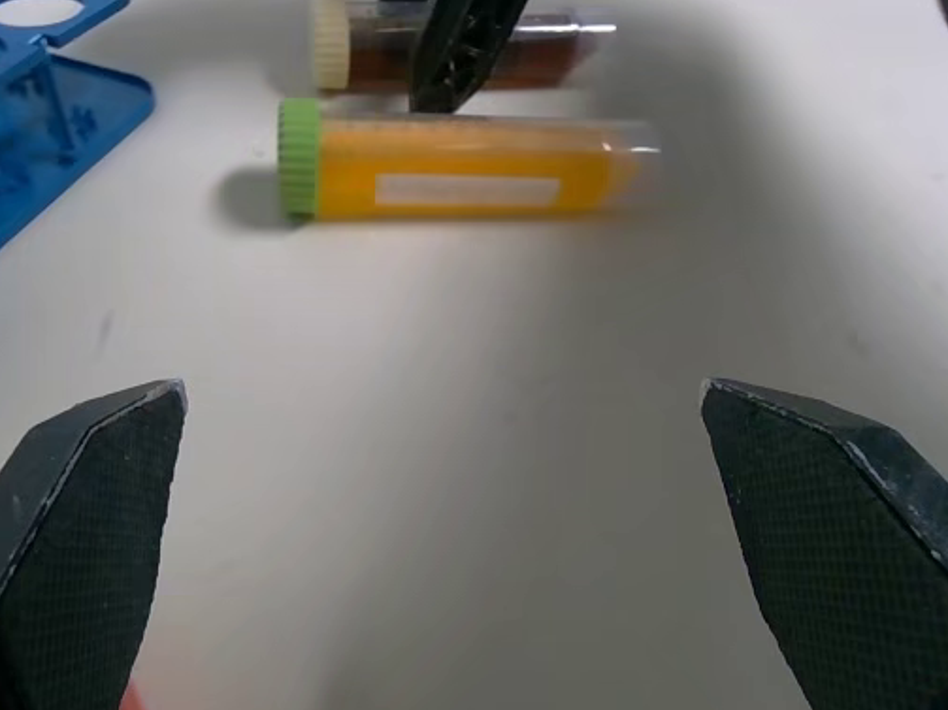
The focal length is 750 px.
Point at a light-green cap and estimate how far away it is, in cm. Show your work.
Position in the image: (296, 113)
Endpoints: (295, 215), (301, 101)
Span in pixels = sqrt((301 - 295)^2 + (215 - 101)^2) = 114 px
True span ≈ 3.4 cm
Distance = focal length * true span / span in pixels = 750 * 3.4 / 114 = 22.4 cm
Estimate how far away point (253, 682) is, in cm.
14.0
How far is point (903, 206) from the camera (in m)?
0.256
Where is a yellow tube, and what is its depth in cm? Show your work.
Position in the image: (347, 168)
Endpoints: (279, 157), (628, 182)
Span in pixels = sqrt((628 - 279)^2 + (182 - 157)^2) = 350 px
True span ≈ 11.2 cm
Distance = focal length * true span / span in pixels = 750 * 11.2 / 350 = 24.0 cm
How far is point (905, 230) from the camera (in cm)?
24.7
